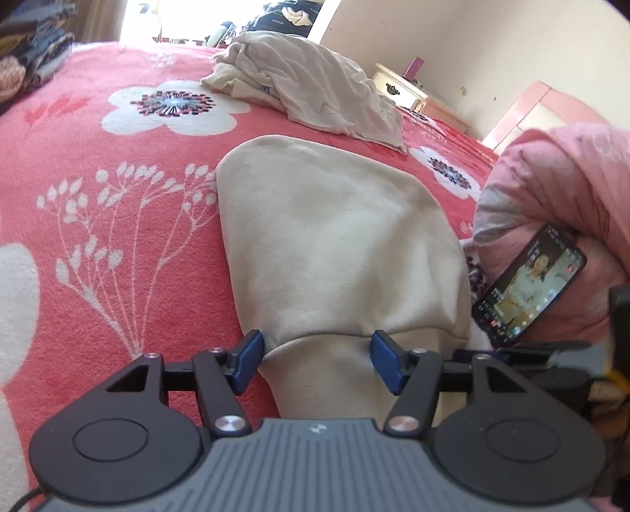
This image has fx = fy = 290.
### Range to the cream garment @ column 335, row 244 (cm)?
18.3 centimetres

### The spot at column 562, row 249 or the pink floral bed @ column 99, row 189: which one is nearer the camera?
the pink floral bed @ column 99, row 189

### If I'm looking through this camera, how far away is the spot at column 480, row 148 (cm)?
104.8 centimetres

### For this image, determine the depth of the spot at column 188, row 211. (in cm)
22.9 centimetres

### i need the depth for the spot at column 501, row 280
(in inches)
12.1 inches

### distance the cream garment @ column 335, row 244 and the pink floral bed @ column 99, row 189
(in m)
0.220 metres

